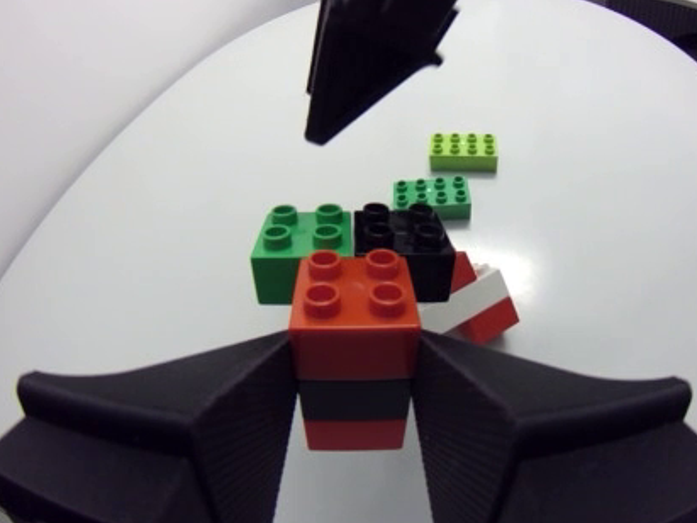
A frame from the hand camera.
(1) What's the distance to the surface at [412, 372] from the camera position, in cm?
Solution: Its depth is about 9.9 cm.
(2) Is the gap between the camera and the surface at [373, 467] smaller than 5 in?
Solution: no
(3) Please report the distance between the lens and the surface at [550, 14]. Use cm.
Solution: I'd estimate 51.8 cm.
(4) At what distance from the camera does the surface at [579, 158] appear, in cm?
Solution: Around 31.7 cm.
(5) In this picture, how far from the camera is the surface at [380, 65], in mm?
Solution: The camera is 157 mm from the surface at [380, 65].
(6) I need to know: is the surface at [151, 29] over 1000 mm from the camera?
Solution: no
